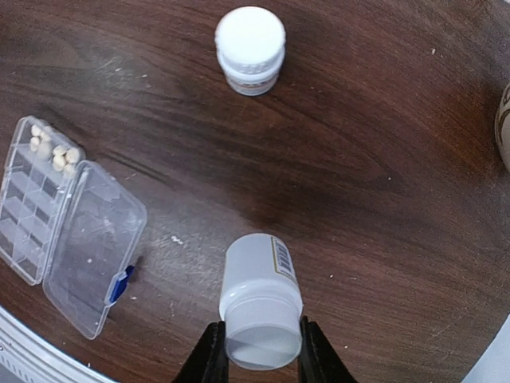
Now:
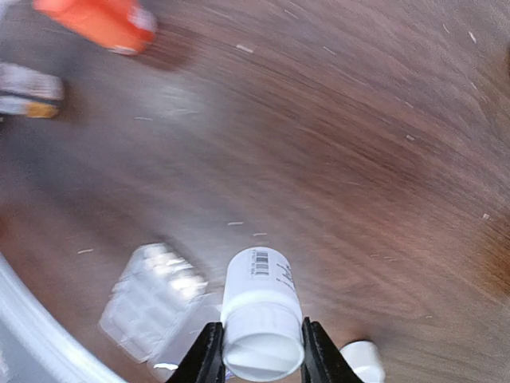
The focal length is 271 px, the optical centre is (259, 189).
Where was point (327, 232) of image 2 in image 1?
hidden
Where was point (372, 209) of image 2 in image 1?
hidden
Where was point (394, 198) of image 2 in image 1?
[309, 19]
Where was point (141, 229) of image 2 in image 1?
[30, 106]
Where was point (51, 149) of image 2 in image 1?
out of view
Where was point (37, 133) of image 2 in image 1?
out of view
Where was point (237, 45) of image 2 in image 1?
out of view
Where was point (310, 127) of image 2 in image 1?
out of view
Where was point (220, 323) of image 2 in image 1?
on the gripper
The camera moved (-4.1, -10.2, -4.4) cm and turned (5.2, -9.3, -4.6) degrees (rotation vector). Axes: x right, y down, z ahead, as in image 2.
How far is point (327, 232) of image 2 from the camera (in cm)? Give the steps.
Match in image 1: hidden, so can't triangulate
Depth by eye: about 21.0 cm
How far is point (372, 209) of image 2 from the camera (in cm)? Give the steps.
Match in image 1: hidden, so can't triangulate
Depth by eye: about 20.3 cm
